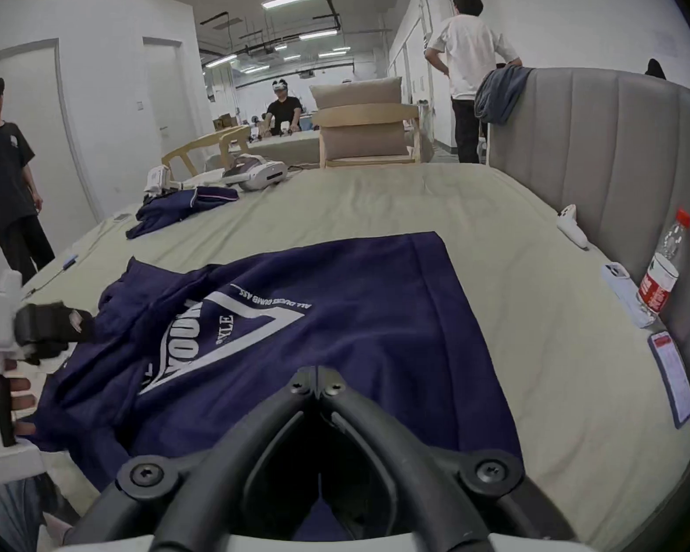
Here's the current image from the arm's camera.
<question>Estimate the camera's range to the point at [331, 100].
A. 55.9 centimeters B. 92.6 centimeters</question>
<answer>B</answer>
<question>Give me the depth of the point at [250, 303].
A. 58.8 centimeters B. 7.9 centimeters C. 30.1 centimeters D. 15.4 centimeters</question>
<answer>C</answer>
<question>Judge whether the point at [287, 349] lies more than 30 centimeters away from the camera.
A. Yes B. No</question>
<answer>B</answer>
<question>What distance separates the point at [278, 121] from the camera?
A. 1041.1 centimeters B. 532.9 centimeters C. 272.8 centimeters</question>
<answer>C</answer>
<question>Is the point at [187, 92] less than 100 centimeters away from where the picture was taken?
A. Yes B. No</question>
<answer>B</answer>
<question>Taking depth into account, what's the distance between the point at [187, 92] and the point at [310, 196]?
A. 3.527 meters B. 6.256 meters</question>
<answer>A</answer>
